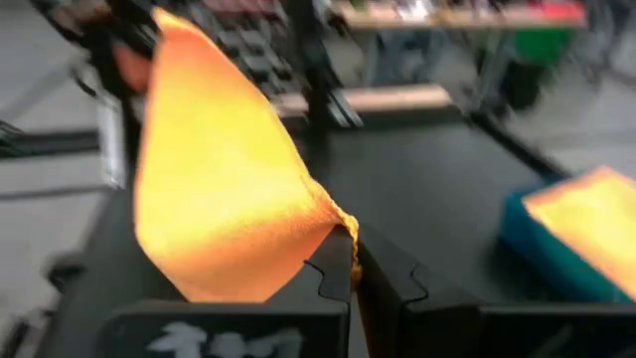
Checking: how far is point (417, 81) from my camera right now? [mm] Approximately 2661 mm.
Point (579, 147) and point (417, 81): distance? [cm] Approximately 124.8 cm.
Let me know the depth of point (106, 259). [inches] Approximately 15.5 in.
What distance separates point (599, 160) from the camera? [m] Approximately 2.108 m.
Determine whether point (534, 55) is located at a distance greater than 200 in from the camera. No.
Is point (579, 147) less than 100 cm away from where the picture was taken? No.
